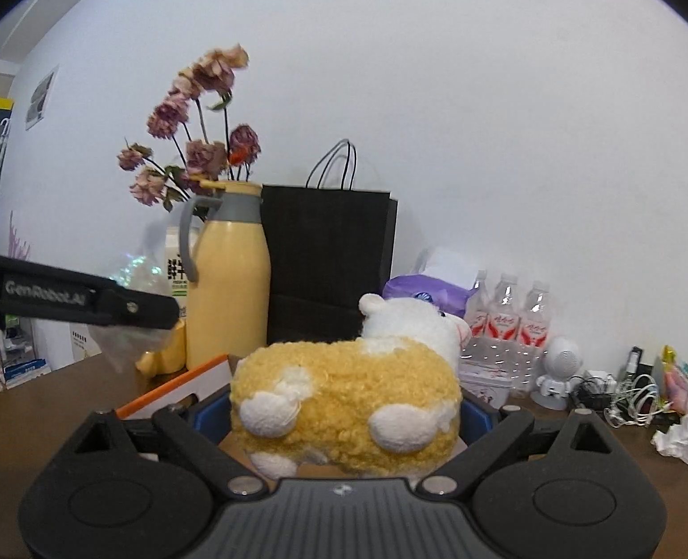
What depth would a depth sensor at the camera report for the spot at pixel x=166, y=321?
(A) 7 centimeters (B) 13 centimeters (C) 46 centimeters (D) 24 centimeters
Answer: B
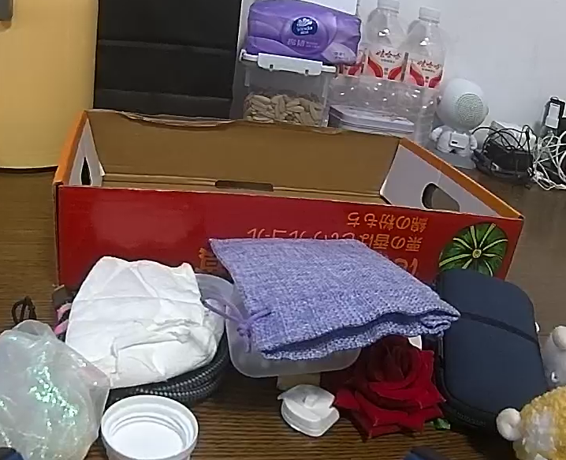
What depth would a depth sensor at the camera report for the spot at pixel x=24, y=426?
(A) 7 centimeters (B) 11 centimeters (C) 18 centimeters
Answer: C
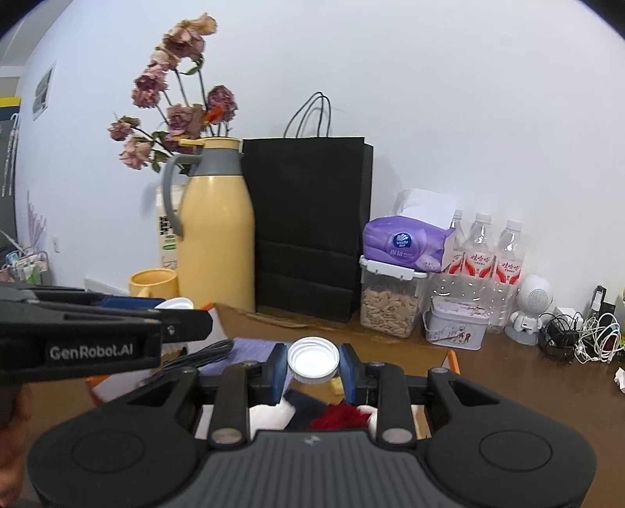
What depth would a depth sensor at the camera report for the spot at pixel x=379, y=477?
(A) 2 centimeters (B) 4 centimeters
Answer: B
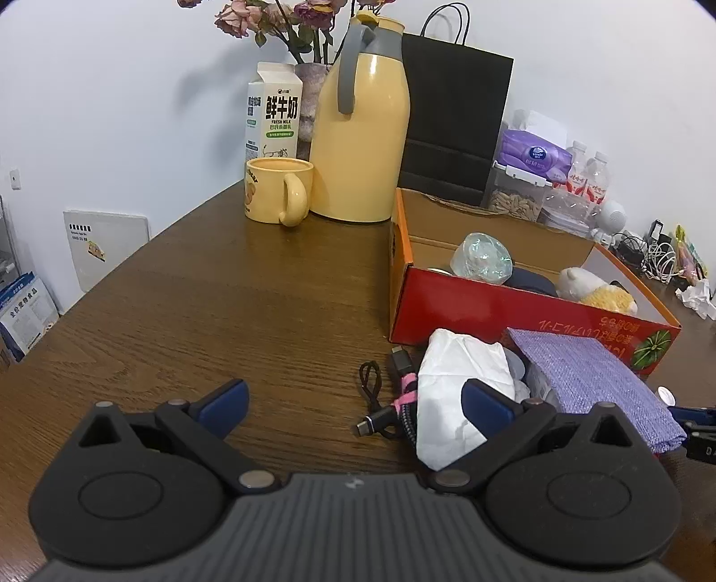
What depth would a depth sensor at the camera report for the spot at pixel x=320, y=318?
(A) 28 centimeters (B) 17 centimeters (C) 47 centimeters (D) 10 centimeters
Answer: A
